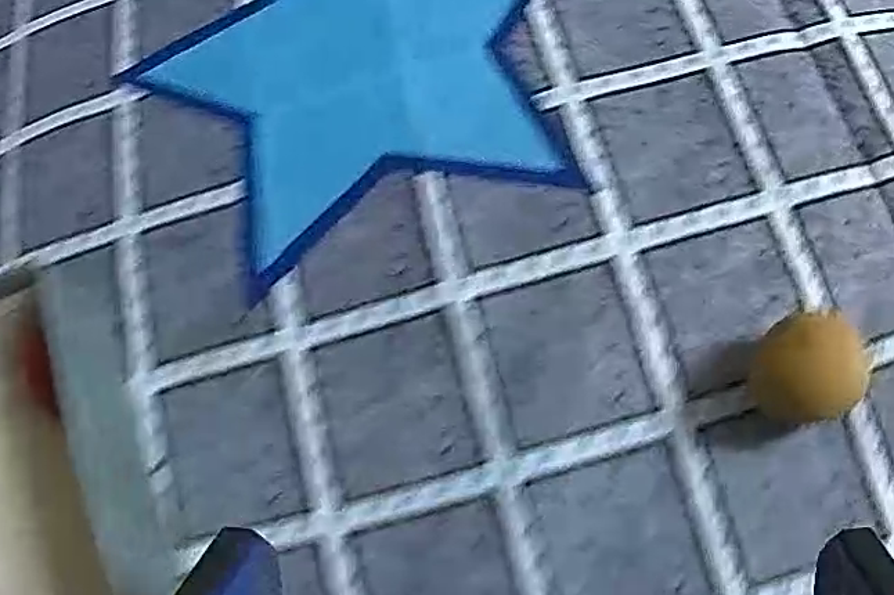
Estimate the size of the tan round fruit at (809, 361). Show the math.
True span ≈ 2.2 cm
Edges: (809, 312), (809, 421)
Span in pixels = 421 - 312 = 109 px
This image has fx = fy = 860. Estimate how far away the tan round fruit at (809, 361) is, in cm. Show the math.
Distance = focal length · true span / span in pixels = 860 · 2.2 / 109 = 17.4 cm
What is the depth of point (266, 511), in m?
0.18
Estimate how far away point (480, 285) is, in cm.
19.4
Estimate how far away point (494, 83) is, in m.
0.21
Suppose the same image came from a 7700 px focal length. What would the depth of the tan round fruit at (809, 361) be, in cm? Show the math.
Distance = focal length · true span / span in pixels = 7700 · 2.2 / 109 = 155.4 cm
